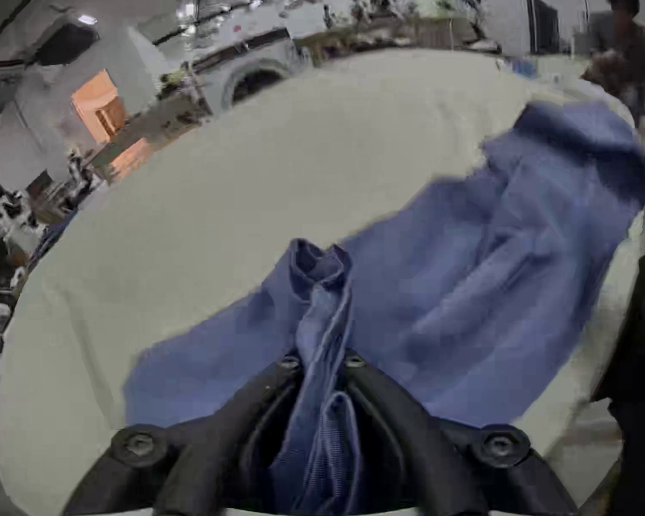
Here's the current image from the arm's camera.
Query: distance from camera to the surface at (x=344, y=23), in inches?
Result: I'd estimate 38.8 inches.
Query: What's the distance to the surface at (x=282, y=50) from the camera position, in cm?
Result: Maybe 100.7 centimetres.
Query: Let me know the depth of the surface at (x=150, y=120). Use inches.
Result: Somewhere near 40.1 inches.
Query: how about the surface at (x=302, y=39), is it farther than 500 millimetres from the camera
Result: yes
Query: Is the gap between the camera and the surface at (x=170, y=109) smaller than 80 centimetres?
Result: no
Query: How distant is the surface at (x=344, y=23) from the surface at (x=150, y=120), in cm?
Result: I'd say 128.0 centimetres.
